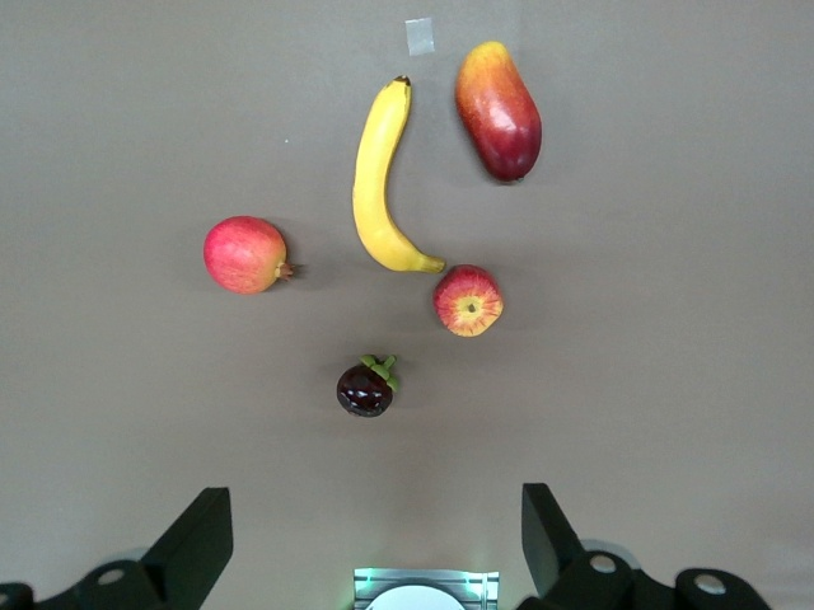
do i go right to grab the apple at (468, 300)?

Yes

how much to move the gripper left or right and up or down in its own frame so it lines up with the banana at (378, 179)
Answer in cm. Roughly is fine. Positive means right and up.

(-2, 16)

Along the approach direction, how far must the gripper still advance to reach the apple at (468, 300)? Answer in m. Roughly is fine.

0.32

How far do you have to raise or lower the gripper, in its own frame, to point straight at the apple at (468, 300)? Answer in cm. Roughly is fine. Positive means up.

4

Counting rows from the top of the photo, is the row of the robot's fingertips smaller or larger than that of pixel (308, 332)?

Larger

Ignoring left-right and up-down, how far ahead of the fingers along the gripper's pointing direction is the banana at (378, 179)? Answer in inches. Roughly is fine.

13

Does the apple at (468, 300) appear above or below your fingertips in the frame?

Above

